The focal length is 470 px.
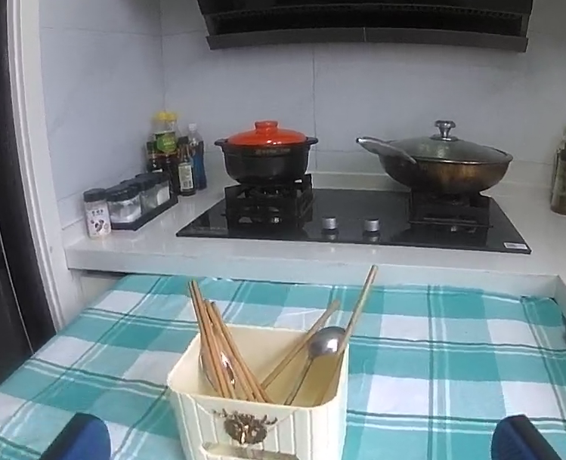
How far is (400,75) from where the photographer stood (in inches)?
48.72

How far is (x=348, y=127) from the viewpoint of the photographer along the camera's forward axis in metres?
1.321

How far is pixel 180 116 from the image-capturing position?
55.94 inches

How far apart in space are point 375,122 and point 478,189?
0.441 metres

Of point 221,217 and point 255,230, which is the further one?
point 221,217

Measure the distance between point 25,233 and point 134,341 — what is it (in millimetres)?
424

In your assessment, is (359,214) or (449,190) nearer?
(449,190)

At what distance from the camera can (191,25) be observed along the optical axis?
52.17 inches

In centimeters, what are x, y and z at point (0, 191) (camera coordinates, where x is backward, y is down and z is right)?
(-89.0, -10.0, -62.3)

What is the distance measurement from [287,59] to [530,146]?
0.748m

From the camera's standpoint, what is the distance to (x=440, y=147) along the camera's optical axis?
3.157ft

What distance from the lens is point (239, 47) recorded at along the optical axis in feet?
4.331

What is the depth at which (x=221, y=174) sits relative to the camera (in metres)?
1.457

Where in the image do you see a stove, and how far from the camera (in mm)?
(353, 217), 1056 mm

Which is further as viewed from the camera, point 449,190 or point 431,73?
point 431,73

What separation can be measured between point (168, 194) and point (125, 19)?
51.6 cm

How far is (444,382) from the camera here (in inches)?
22.12

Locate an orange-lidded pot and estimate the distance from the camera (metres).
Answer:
(267, 149), 1.040 metres

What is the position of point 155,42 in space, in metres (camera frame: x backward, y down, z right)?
(-1.311, -0.581, -0.391)
